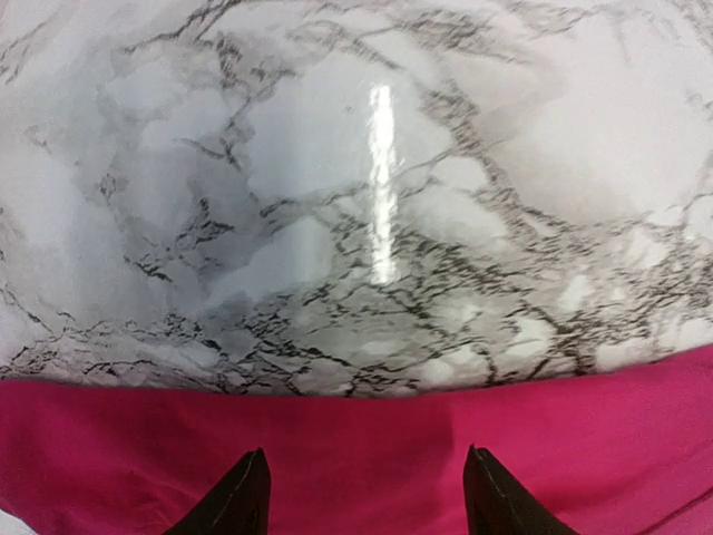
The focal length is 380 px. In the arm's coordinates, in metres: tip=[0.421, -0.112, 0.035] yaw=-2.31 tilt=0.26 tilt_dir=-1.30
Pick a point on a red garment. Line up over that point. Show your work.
Red garment: at (613, 450)
Spot straight below the gripper: (357, 424)
Error right in the picture ≈ 0.116 m
Error up in the picture ≈ -0.038 m
Picture right, in the arm's axes = (cos(yaw), sin(yaw)) = (cos(-2.31), sin(-2.31)) = (-0.674, -0.739)
Picture up, in the arm's axes = (-sin(yaw), cos(yaw)) = (0.739, -0.674)
Move = error right * picture right + error up * picture up = 0.116 * (-0.674, -0.739) + (-0.038) * (0.739, -0.674) = (-0.106, -0.060) m
Goal = tip + move = (0.421, -0.112) + (-0.106, -0.060) = (0.315, -0.172) m
Distance to move = sqrt((-0.106)^2 + (-0.060)^2) = 0.122 m
Lined up already (within 0.02 m)? 0.122 >= 0.02, so no
